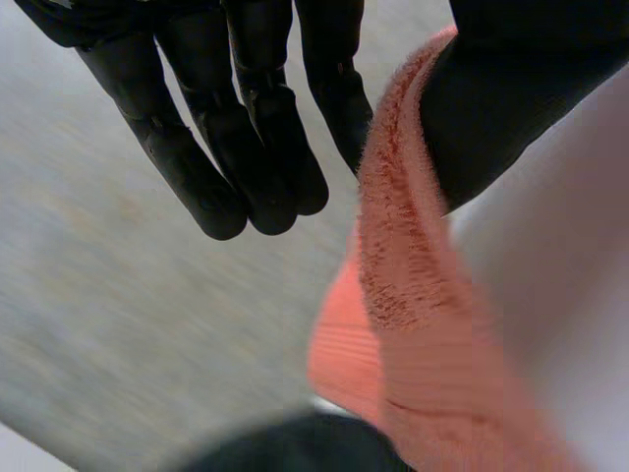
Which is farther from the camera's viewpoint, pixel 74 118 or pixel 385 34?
pixel 385 34

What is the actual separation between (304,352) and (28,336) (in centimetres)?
38.1

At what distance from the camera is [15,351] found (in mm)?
506

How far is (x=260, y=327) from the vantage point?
1.940 feet

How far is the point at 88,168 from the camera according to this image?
50.6 centimetres

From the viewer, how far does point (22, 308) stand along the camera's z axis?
0.501 meters

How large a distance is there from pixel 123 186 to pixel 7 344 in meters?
0.256

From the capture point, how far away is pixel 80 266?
1.687 feet

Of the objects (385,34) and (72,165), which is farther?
(385,34)

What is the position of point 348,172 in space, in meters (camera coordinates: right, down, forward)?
(0.054, -0.110, 0.636)

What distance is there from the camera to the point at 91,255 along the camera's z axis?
1.695 feet

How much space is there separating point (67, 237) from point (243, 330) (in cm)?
27.2

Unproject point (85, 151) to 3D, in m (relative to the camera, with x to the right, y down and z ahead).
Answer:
(-0.302, -0.115, 0.504)

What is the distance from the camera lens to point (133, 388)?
21.58 inches

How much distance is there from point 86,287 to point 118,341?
0.286 feet

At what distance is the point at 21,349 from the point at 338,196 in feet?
1.627

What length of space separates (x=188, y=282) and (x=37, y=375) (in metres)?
0.230

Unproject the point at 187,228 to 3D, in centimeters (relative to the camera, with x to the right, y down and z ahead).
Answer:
(-18.4, -1.5, 55.4)

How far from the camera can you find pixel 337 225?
625 mm

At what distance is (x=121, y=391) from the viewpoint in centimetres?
54.5
